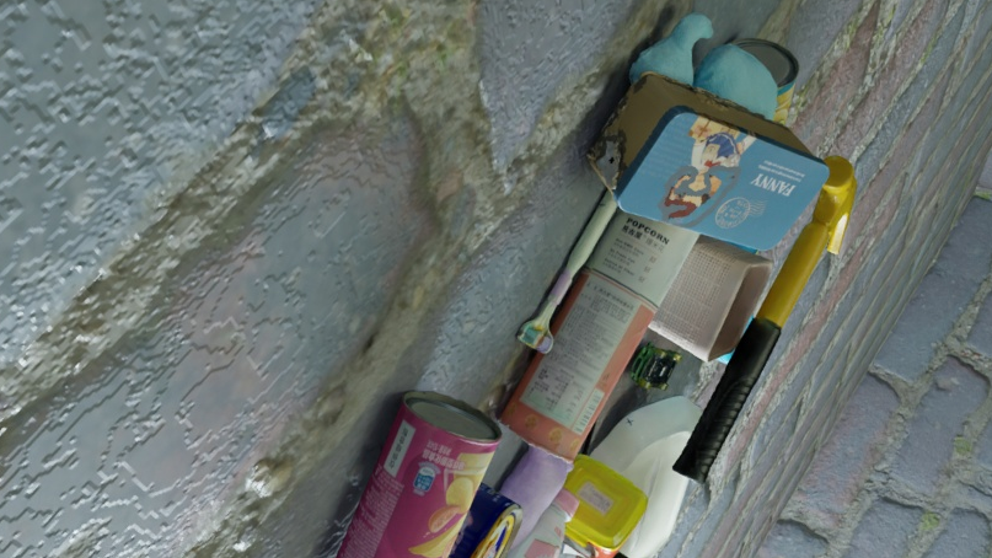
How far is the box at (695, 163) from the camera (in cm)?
82.3
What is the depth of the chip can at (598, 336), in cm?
88.7
